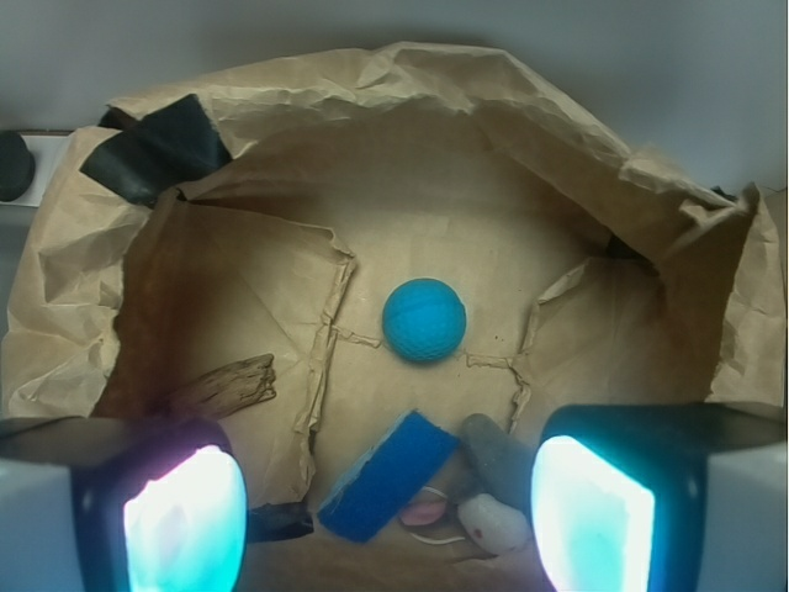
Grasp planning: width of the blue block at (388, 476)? ~0.031 metres
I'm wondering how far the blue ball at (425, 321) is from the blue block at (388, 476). ~0.078 metres
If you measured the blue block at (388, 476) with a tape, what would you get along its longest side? ~0.071 metres
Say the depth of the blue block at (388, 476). ~0.197 metres
